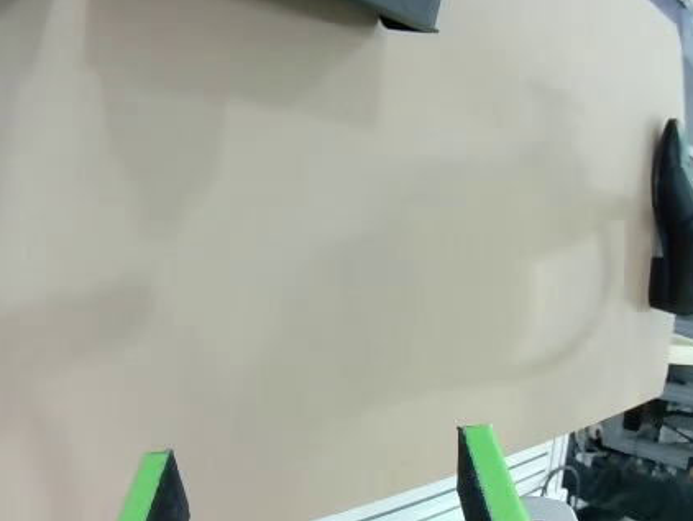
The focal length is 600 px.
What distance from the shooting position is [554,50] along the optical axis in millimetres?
582

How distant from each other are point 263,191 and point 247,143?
0.108 ft

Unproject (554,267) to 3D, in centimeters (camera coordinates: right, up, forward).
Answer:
(21.9, -0.5, 60.3)

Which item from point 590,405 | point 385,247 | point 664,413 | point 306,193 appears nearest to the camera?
point 306,193

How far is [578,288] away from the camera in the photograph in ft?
2.11

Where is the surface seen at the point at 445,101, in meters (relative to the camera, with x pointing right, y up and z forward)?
(0.083, 0.133, 0.482)

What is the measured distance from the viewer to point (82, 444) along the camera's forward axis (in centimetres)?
31.5

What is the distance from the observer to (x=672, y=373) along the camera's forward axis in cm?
252.8

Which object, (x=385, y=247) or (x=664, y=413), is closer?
(x=385, y=247)

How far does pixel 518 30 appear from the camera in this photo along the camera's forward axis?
54.0 centimetres

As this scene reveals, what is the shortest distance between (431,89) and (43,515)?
0.42 metres

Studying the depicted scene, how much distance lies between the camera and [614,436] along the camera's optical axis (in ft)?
8.42

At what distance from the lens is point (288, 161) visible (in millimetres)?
392

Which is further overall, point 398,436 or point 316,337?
point 398,436

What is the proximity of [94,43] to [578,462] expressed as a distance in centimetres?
278.6

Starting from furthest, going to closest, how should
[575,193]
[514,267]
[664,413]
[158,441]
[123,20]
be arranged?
[664,413], [575,193], [514,267], [158,441], [123,20]

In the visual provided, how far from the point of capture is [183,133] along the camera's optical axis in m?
0.34

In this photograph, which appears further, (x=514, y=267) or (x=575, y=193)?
(x=575, y=193)

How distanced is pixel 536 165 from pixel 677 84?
0.45 m

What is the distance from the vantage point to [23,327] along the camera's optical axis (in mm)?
291

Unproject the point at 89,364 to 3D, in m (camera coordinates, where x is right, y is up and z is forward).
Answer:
(-0.147, -0.058, 0.316)

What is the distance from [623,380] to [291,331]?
55.3 cm

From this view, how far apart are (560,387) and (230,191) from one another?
1.491ft
